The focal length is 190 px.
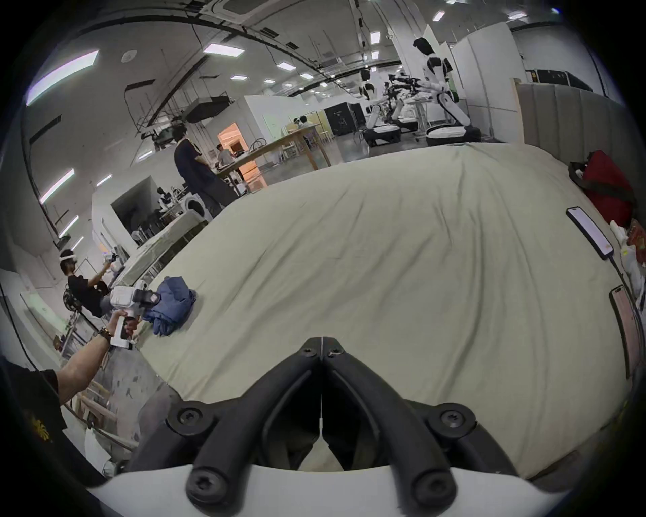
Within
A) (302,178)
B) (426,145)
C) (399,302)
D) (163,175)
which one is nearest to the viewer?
(399,302)

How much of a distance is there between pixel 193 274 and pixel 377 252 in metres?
0.614

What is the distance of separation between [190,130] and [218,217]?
7660mm

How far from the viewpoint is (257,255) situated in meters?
0.486

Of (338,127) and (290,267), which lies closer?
(290,267)

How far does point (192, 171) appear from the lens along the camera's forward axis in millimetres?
1667

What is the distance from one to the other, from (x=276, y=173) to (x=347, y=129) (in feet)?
13.158

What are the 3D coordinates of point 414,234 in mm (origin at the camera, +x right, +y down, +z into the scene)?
(171, -45, 330)

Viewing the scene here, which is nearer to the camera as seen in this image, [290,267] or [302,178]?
[290,267]

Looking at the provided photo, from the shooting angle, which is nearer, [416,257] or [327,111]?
[416,257]

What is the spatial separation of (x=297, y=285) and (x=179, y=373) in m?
0.301

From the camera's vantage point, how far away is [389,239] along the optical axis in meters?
0.344

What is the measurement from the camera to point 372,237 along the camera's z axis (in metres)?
0.367

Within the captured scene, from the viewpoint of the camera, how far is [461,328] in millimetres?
178

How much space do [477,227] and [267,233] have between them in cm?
55.0

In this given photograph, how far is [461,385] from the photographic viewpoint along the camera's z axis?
0.132m

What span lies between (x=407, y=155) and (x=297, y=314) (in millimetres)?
847

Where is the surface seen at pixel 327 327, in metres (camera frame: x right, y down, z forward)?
(0.007, 0.095, 0.251)

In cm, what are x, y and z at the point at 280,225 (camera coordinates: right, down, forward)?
(-13.6, -10.6, 58.7)

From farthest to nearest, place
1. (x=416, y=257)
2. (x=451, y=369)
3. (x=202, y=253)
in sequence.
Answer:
(x=202, y=253)
(x=416, y=257)
(x=451, y=369)

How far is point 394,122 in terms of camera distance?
11.049ft

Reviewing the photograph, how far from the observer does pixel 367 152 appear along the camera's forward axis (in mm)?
3129

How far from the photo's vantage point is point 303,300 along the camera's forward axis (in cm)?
30.7
